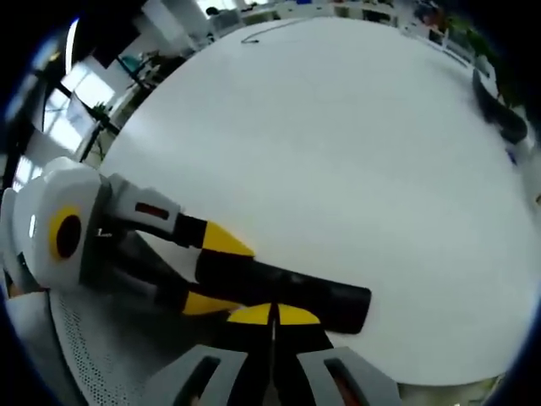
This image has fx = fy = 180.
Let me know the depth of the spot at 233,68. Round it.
That's 31 centimeters.

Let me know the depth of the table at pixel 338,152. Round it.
That's 17 centimeters.

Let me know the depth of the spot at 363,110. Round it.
That's 18 centimeters.

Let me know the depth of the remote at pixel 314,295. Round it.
That's 12 centimeters.

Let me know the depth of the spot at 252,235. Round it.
That's 16 centimeters.

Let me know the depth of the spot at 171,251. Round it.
That's 18 centimeters.

